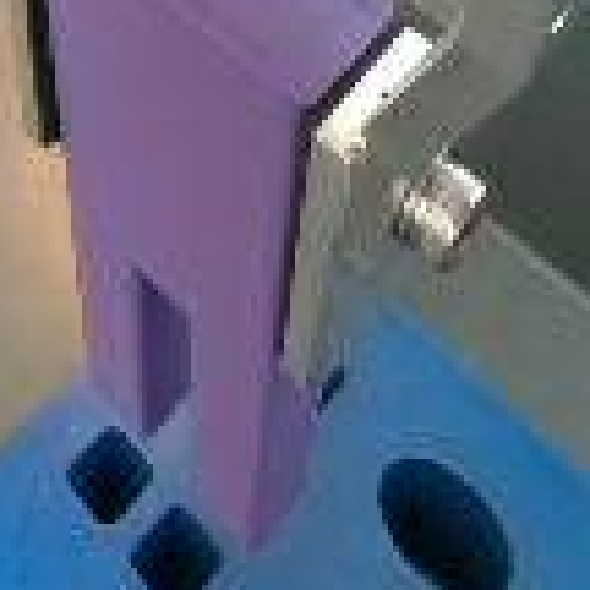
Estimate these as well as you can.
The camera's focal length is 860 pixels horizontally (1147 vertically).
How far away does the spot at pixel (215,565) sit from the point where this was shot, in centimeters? Looks like 27.2cm.
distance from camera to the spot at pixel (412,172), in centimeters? 11.2cm, roughly.
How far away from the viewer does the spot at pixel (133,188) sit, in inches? About 5.5in.
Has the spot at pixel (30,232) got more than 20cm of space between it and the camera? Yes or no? yes
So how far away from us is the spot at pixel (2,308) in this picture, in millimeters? Looks like 367mm.
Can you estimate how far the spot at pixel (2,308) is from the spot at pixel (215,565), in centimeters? 15.4cm or so.
